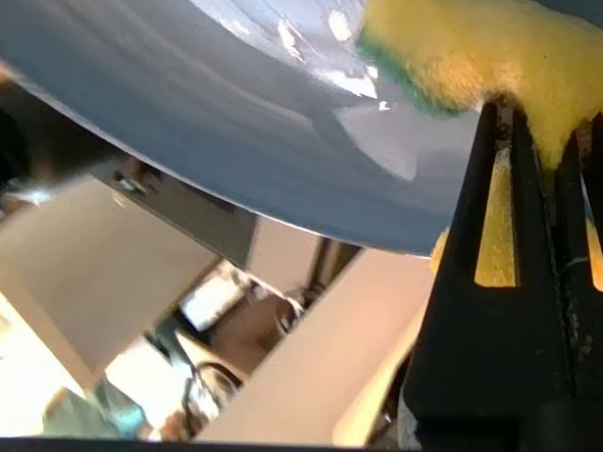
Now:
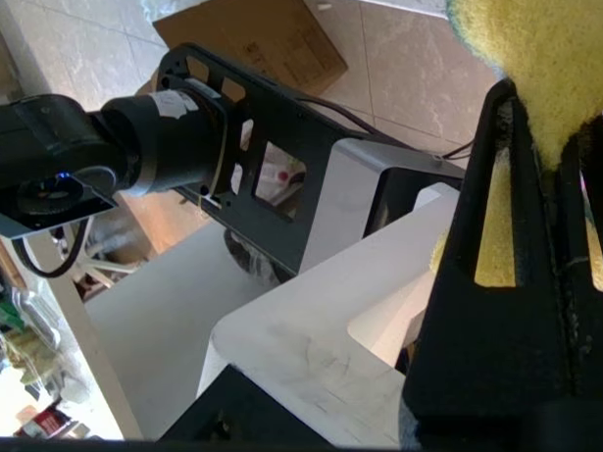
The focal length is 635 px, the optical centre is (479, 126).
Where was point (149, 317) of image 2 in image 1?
[74, 241]
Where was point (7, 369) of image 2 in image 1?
out of view
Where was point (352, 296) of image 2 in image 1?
[335, 385]
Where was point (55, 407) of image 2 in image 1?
out of view
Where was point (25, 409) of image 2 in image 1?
out of view
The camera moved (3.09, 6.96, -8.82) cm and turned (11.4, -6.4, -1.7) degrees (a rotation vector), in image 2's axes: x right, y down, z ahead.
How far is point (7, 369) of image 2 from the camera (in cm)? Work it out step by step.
Match in image 1: out of view, so can't triangulate
Estimated depth ≈ 142.9 cm
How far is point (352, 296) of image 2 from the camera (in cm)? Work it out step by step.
Match in image 1: (335, 385)
Lens distortion: small
Corrected for the turn = (335, 385) rotated by (-11.4, 6.4, 1.7) degrees = (387, 536)
Parallax in y = 536 − 296 = 240 px
Pixels from centre = 536 − 126 = 410 px
Depth = (focal length × move down − pixels from centre × move ahead) / parallax = (635 × 6.96 − 410 × (-8.82)) / 240 = (4419.6 − (-3616.2)) / 240 = 8035.8 / 240 = 33.5 cm
